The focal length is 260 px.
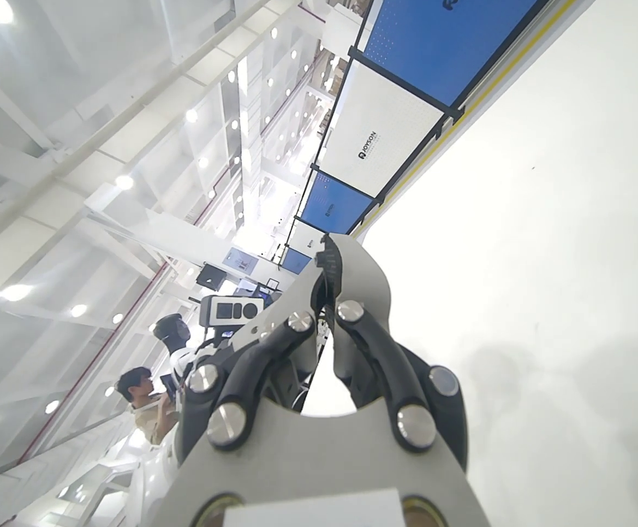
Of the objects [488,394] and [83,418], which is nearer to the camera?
[488,394]

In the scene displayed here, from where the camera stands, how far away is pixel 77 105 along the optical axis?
454.8 cm

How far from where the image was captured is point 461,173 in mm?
383

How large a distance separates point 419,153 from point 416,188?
2.39 metres

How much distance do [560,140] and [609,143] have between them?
5.6 cm

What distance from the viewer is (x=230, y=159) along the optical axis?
7.20 meters

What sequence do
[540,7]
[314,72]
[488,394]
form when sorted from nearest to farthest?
1. [488,394]
2. [540,7]
3. [314,72]

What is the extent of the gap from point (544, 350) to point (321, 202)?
148.82 inches

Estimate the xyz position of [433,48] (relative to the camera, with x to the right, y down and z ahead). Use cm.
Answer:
(87.9, -164.3, 176.3)

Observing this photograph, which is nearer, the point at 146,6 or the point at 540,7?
the point at 540,7

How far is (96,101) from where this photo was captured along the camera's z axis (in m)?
4.79

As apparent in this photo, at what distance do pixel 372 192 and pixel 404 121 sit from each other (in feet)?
3.40

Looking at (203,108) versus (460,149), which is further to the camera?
(203,108)

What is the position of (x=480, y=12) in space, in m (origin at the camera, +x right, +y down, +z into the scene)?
(1.081, -1.681, 1.519)

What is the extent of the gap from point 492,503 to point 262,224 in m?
7.33

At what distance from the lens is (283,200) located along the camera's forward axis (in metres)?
7.24

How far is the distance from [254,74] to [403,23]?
20.397 ft

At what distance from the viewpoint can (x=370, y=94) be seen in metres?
2.21

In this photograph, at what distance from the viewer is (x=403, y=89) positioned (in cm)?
207.9

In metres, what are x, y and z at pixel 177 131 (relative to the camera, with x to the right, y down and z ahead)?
(-3.342, -3.213, 5.931)

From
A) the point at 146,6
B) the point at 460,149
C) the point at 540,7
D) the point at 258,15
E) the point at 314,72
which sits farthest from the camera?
the point at 314,72

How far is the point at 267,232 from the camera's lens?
282.30 inches

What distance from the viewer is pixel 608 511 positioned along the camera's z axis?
11.2 cm
